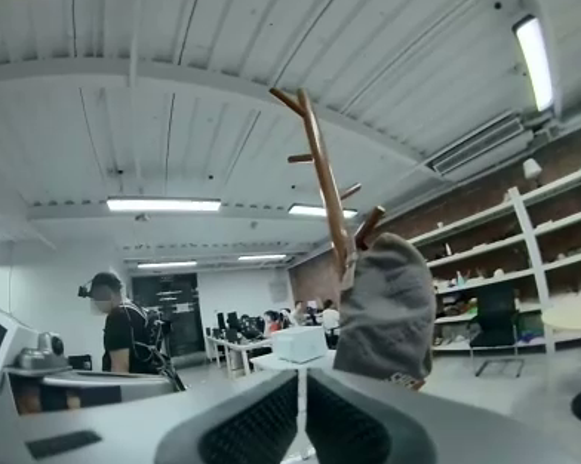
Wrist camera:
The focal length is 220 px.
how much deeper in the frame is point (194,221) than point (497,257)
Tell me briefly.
Just about 1.22m.
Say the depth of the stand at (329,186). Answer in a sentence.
The camera is 0.40m from the stand at (329,186).
